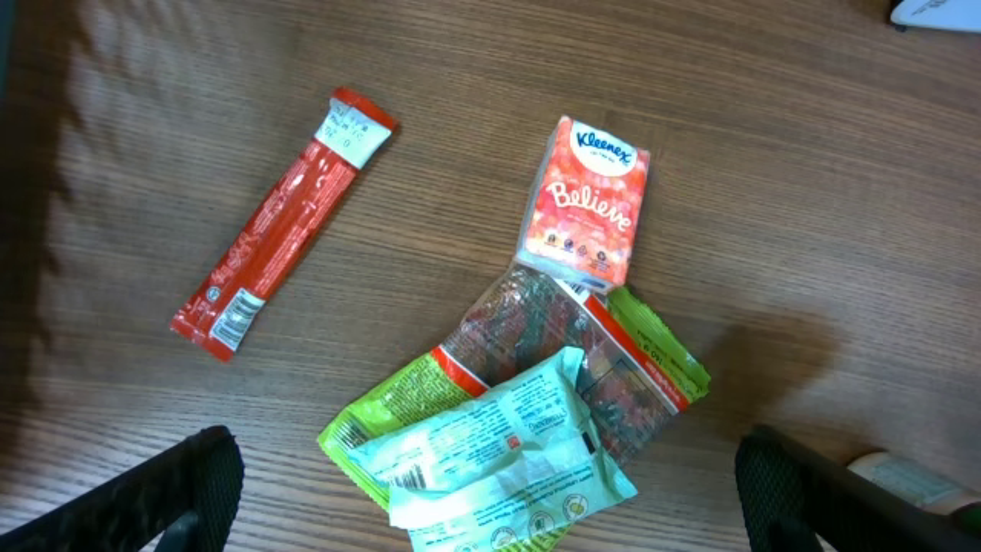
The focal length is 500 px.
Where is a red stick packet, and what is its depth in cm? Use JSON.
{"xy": [212, 321], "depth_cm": 25.1}
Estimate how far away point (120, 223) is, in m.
0.25
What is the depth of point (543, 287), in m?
0.25
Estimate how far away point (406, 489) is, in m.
0.24
